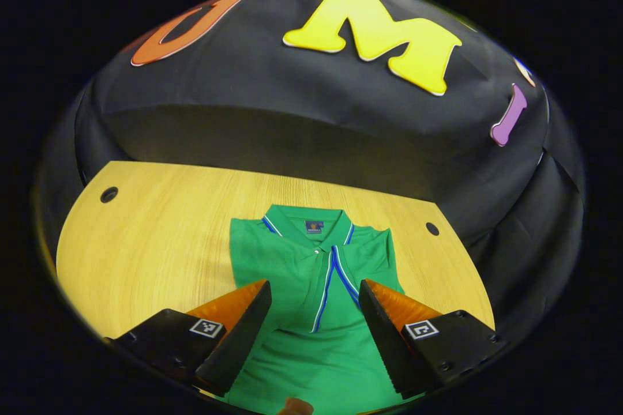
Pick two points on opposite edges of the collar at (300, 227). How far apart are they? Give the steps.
Physical size ≈ 14.9 cm
Edges: (270, 225), (350, 232)
Size in the image = √((350 − 270)² + (232 − 225)²) = 80 px
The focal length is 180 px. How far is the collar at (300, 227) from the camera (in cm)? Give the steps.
Distance from the camera = focal length × physical size ÷ size in the image = 180 × 14.9 ÷ 80 = 33.5 cm
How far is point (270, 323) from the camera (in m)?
0.202
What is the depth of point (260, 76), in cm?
20.9
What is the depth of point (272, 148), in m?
0.331
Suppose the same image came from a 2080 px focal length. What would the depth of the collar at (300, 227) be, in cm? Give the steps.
Distance from the camera = focal length × physical size ÷ size in the image = 2080 × 14.9 ÷ 80 = 387.4 cm
